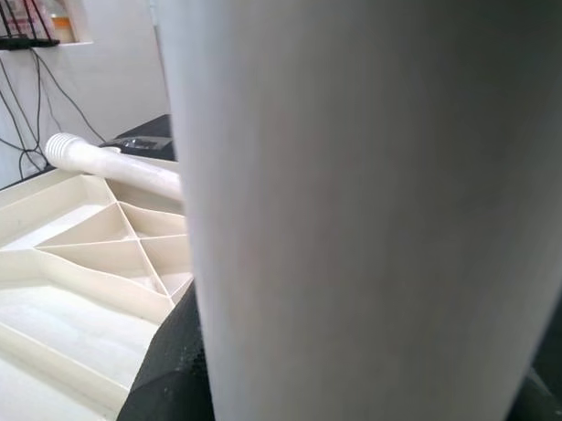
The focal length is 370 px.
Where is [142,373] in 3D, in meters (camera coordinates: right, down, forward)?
(-0.023, 0.027, 0.060)

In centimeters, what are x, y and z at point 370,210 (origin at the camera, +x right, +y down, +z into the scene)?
(1.2, 0.0, 4.9)

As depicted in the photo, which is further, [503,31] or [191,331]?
[191,331]

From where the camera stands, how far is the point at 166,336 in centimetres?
6.6

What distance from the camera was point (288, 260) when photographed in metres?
0.053

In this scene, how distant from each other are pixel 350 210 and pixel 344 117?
0.040 feet

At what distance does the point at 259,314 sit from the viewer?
0.192 feet

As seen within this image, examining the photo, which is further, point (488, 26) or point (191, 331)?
point (191, 331)

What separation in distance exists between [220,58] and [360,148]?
0.87 inches

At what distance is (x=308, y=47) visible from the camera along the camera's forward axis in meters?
0.044

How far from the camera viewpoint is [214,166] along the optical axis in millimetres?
55

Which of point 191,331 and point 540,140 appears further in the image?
point 191,331

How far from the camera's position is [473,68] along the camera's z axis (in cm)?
4.2

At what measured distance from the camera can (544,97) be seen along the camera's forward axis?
4.3 centimetres

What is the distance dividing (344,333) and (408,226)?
19 mm

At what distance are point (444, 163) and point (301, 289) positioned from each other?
0.026 m

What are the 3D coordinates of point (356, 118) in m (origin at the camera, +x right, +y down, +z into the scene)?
(0.009, -0.011, 0.045)

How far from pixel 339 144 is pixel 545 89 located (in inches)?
0.97

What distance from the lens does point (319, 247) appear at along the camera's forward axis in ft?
0.169

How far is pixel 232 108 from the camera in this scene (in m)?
0.050
